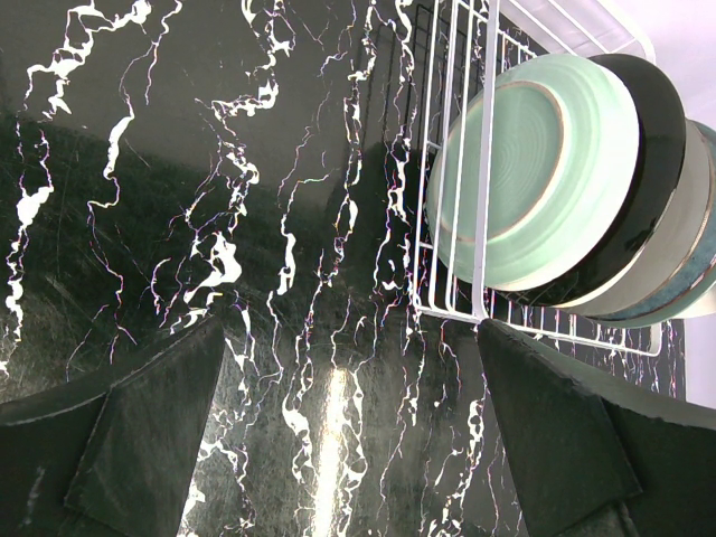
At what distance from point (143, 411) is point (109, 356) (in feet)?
0.75

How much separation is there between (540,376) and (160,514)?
9.5 cm

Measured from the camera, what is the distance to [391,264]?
42.9cm

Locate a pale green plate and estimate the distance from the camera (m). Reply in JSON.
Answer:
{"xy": [537, 157], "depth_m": 0.322}

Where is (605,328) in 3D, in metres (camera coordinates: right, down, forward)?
(0.368, 0.083, 0.647)

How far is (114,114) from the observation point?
0.30 meters

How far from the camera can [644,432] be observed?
66mm

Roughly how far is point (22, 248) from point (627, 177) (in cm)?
39.1

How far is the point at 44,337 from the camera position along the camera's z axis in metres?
0.27

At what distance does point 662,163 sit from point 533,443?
0.901 ft

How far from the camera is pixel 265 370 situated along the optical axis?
0.35 metres

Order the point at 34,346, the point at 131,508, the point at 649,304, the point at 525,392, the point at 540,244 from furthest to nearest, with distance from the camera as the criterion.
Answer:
the point at 649,304 > the point at 540,244 > the point at 34,346 > the point at 525,392 > the point at 131,508

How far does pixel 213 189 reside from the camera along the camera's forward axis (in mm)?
336

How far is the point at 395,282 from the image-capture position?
0.43 meters

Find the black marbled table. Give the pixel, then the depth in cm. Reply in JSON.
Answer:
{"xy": [224, 201], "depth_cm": 34.0}

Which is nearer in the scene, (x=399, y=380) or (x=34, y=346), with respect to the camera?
(x=34, y=346)

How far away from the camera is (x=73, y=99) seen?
28.8 cm

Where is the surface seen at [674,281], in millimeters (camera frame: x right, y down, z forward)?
(272, 8, 373)

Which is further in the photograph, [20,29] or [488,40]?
[488,40]
